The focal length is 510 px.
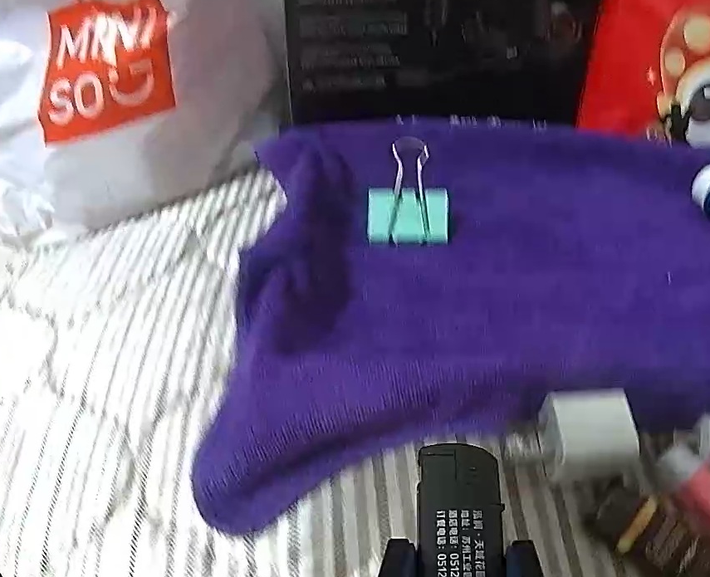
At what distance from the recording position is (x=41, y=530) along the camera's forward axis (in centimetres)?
16.9

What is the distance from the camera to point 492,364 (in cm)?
16.0

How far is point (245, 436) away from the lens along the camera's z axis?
16.1cm

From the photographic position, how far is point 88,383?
228 mm

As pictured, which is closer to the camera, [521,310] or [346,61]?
[521,310]

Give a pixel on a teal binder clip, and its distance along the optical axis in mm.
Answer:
[409, 215], 267 mm

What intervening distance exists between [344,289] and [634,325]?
0.138 meters

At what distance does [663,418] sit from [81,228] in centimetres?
36.4

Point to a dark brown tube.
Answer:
(683, 564)

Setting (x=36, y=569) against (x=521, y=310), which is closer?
(x=36, y=569)

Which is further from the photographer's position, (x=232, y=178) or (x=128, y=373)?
(x=232, y=178)

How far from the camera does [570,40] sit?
0.310 meters

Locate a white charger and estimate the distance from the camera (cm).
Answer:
[588,422], 15.3 cm

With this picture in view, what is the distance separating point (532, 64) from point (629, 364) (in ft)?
0.834

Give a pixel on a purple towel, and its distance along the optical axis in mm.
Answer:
[550,281], 240 mm

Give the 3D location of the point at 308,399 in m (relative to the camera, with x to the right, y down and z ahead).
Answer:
(-0.015, 0.035, 0.160)

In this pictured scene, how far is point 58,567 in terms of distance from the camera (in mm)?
156

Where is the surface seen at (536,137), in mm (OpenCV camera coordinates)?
(112, -104, 311)

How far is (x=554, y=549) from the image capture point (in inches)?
5.68

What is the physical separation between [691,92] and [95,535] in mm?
442

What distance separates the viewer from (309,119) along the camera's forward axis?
1.168 ft

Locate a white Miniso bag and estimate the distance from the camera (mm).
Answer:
(102, 57), 239 mm
